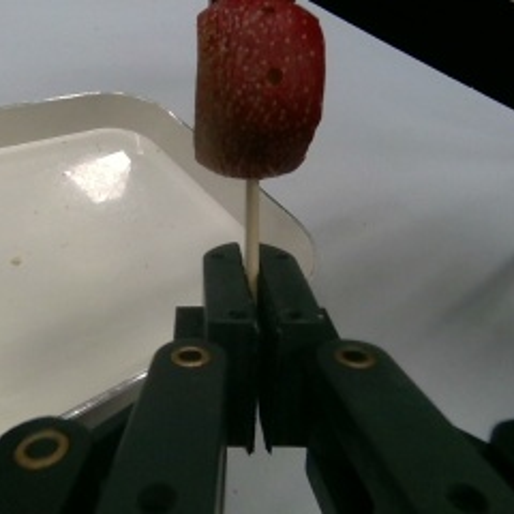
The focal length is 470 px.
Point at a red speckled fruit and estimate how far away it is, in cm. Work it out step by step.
Position in the image: (262, 65)
Edge pixels: (198, 89), (322, 89)
Size in pixels = 322 - 198 = 124 px
Actual size ≈ 2.1 cm
Depth = focal length × actual size / size in pixels = 470 × 2.1 / 124 = 8.0 cm
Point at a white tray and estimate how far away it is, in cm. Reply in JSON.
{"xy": [28, 219], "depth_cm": 18.8}
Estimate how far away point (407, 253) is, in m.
0.23
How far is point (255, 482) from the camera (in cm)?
13.4
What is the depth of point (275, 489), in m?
0.13
